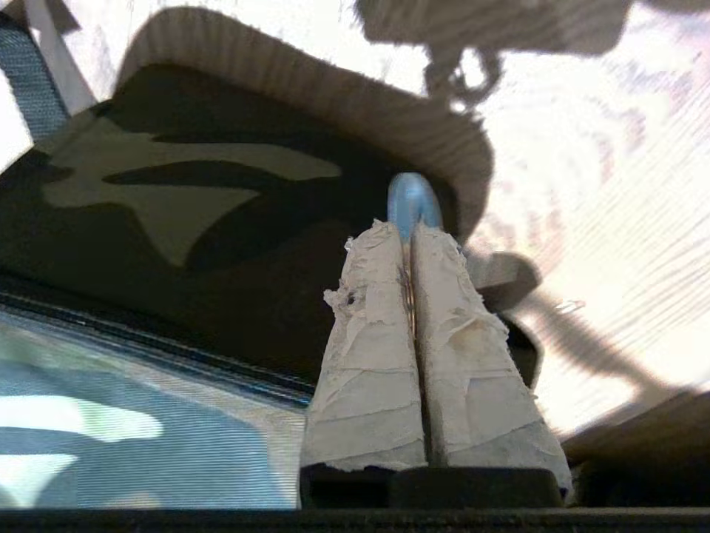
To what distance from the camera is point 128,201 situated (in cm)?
18.1

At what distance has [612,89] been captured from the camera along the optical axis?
9.49 inches

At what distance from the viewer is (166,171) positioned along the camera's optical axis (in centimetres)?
19.9

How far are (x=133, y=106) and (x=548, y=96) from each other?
20.9 centimetres

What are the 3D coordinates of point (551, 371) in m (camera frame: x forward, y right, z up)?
(0.387, 0.161, -0.086)

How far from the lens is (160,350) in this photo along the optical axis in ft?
0.48

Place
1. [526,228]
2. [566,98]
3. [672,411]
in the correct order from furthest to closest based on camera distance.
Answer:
[672,411], [526,228], [566,98]

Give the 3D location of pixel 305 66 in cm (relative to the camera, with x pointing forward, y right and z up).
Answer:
(25.2, -2.6, 10.5)

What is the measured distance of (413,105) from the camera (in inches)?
10.21

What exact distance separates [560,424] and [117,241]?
0.41m

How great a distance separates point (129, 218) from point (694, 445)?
1.639ft

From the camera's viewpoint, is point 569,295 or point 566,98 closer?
point 566,98

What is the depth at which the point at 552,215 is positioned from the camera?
293mm

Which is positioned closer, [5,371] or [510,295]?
[5,371]

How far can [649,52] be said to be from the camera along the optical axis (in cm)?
22.8

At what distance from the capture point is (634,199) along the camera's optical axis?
27.9cm

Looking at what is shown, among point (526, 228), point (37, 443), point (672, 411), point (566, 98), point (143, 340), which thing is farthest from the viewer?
point (672, 411)

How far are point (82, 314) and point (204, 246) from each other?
0.150 ft

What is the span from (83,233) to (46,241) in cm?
1.2

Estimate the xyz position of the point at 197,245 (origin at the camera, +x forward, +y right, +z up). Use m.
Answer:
(0.174, -0.057, 0.008)

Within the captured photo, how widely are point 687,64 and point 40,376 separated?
317 millimetres

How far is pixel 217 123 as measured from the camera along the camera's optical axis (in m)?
0.23
